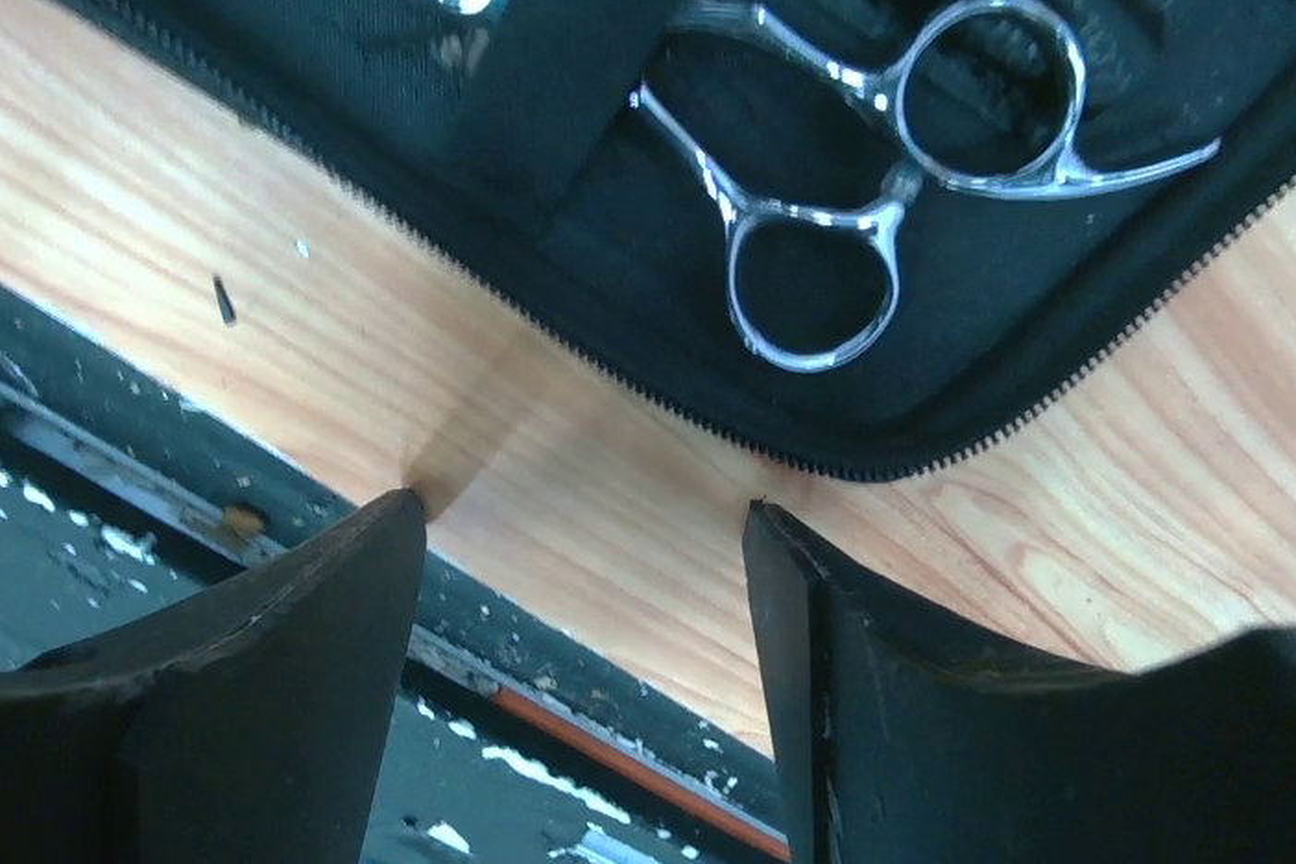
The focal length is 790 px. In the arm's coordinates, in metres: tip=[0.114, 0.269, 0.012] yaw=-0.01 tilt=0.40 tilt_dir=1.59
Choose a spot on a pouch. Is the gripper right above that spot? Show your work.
Pouch: pixel (466, 115)
Spot straight below the gripper: (581, 508)
Error right in the image ~ -0.015 m
Error up in the image ~ 0.070 m
Image right, in the arm's axes = (cos(yaw), sin(yaw)) = (cos(-0.01), sin(-0.01)) = (1.000, -0.010)
Image up, in the arm's axes = (-sin(yaw), cos(yaw)) = (0.010, 1.000)
Move = error right * image right + error up * image up = -0.015 * (1.000, -0.010) + 0.070 * (0.010, 1.000) = (-0.014, 0.070) m
Target = tip + move = (0.114, 0.269) + (-0.014, 0.070) = (0.100, 0.339) m
Length of the move = sqrt((-0.014)**2 + 0.070**2) = 0.071 m
Lined up (within 0.02 m)? 0.071 >= 0.02, so no
